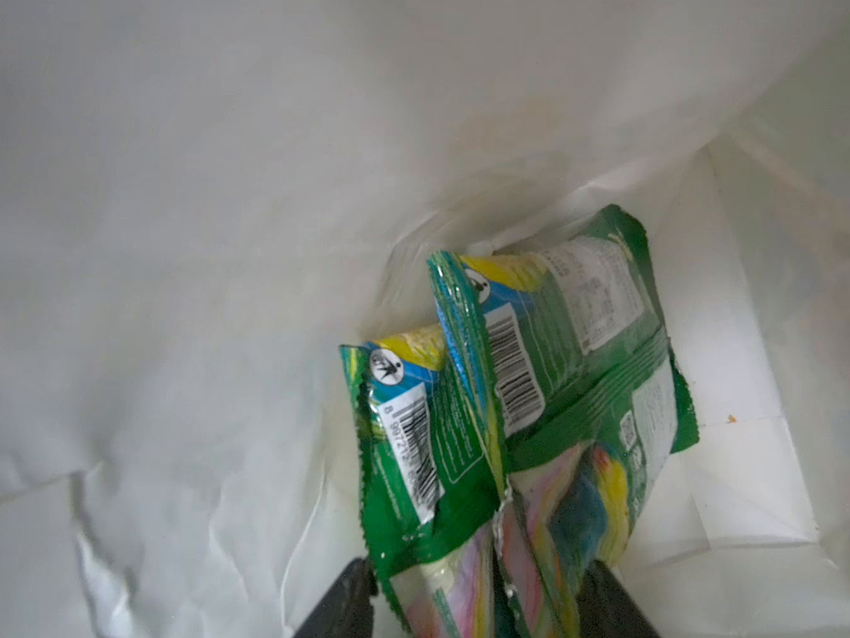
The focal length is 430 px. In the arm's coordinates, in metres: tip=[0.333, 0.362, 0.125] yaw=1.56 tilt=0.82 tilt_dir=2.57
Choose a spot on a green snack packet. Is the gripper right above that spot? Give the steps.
Green snack packet: at (431, 486)
Going straight down, the gripper lands at: (471, 569)
Error right in the picture ≈ -0.011 m
Error up in the picture ≈ 0.019 m
Picture right, in the arm's axes = (cos(yaw), sin(yaw)) = (cos(1.56), sin(1.56)) = (0.011, 1.000)
Picture up, in the arm's axes = (-sin(yaw), cos(yaw)) = (-1.000, 0.011)
Move = error right × picture right + error up × picture up = -0.011 × (0.011, 1.000) + 0.019 × (-1.000, 0.011) = (-0.019, -0.011) m
New position = tip + move = (0.333, 0.362) + (-0.019, -0.011) = (0.314, 0.351) m
Distance to move = √((-0.019)² + (-0.011)²) = 0.022 m
Lined up (within 0.02 m)? 0.022 ≥ 0.02, so no
